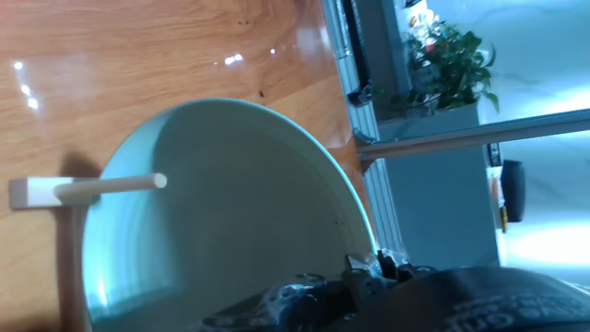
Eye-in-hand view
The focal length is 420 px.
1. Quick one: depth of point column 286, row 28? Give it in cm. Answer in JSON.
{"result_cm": 64.1}
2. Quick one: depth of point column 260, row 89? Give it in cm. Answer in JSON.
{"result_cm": 55.4}
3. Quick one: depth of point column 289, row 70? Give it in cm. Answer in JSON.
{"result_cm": 63.3}
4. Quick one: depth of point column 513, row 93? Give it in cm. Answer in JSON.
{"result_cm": 352.2}
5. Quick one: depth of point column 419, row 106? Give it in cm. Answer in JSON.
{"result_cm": 216.3}
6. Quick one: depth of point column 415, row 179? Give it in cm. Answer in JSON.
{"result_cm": 205.7}
